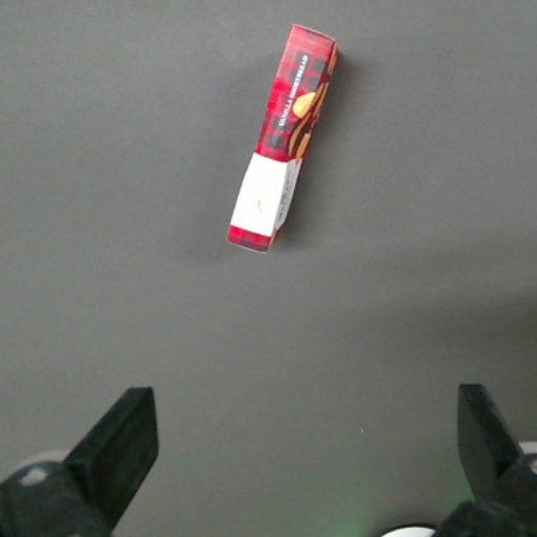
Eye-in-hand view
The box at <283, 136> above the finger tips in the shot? Yes.
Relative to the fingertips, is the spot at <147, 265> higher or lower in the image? The spot at <147, 265> is higher in the image.
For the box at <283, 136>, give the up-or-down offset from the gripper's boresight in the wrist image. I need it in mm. Offset is 78 millimetres up.
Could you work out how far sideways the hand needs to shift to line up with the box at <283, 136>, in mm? That's 39 millimetres left.
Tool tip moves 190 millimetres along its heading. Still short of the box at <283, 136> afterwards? yes
